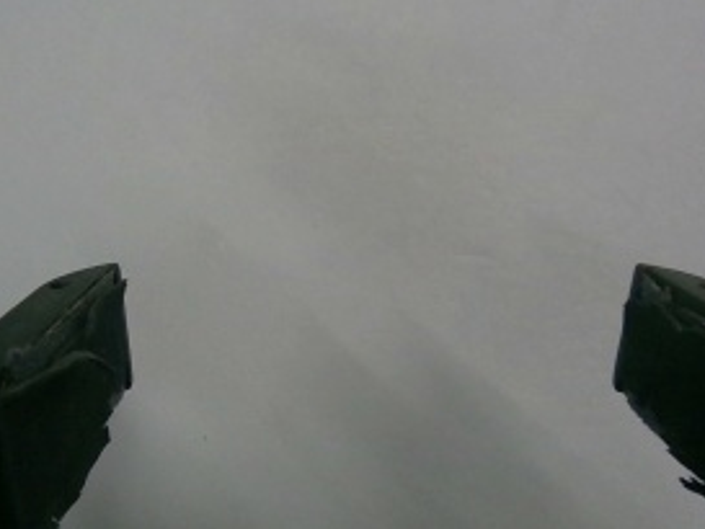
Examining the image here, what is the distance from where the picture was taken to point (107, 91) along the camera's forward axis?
16.1 cm

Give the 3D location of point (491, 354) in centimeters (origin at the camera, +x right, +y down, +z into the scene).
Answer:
(3.4, 2.2, 14.0)

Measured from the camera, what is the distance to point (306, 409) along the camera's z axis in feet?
0.434

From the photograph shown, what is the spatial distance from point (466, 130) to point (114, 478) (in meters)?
0.129

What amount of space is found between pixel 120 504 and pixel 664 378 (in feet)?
0.363

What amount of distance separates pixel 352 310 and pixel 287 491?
0.148 ft

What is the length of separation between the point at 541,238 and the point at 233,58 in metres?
0.104

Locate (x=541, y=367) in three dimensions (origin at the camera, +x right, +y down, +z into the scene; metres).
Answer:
(0.046, 0.025, 0.140)

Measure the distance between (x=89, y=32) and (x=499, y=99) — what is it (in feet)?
0.418

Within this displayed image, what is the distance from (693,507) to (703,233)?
0.232 ft

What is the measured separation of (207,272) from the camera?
0.143m

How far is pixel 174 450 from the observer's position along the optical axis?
127mm

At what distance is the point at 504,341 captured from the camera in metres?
0.142

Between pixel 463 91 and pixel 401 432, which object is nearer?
pixel 401 432

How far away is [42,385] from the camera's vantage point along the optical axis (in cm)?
6.5

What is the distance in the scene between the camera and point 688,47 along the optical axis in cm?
18.0

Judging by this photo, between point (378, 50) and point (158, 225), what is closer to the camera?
point (158, 225)

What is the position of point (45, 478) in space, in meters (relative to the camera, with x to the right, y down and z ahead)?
(-0.038, 0.026, 0.066)

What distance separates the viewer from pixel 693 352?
0.077 meters

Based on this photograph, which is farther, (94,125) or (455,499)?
(94,125)

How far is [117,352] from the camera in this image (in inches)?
3.45
